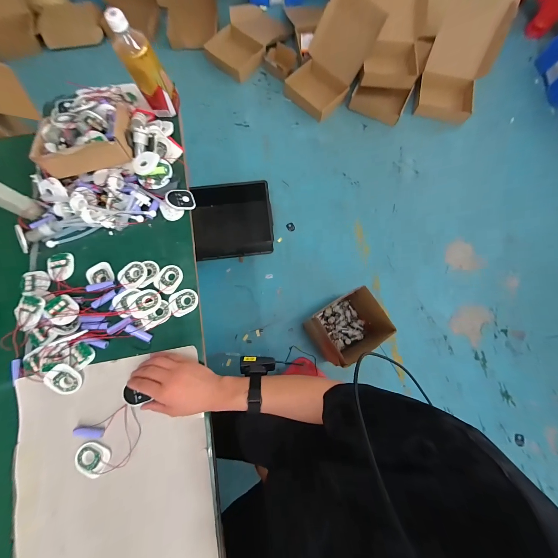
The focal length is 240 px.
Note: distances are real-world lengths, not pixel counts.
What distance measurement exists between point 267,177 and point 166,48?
1.271 metres

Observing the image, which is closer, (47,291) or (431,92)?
(47,291)

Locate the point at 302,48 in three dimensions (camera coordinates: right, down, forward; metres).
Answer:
(0.168, -1.625, 1.675)

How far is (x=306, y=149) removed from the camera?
1630 mm

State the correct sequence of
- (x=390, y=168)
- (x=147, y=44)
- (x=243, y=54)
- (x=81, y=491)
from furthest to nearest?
(x=243, y=54) > (x=390, y=168) > (x=147, y=44) > (x=81, y=491)

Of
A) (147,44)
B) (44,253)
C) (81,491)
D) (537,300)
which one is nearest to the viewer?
(81,491)

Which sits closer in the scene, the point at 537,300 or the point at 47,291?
the point at 47,291

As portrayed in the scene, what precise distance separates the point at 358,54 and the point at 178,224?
5.976 feet

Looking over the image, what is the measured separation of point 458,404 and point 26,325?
1.659m

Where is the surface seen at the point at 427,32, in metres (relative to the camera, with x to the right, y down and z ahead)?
(1.005, -1.665, 1.604)

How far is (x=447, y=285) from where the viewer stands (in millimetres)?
1295

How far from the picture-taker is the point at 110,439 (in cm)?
44.3

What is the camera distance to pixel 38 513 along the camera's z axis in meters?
0.423

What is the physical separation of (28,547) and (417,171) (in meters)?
2.114

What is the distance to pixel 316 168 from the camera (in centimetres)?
162.4

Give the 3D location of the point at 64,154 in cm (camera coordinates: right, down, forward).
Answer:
(-41.7, -24.2, 46.2)

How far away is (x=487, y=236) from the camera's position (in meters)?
1.453

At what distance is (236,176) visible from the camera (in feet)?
5.381

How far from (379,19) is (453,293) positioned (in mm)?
1649

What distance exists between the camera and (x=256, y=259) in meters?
1.352

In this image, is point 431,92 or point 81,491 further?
point 431,92

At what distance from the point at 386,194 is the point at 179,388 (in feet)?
5.057

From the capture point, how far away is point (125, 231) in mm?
528
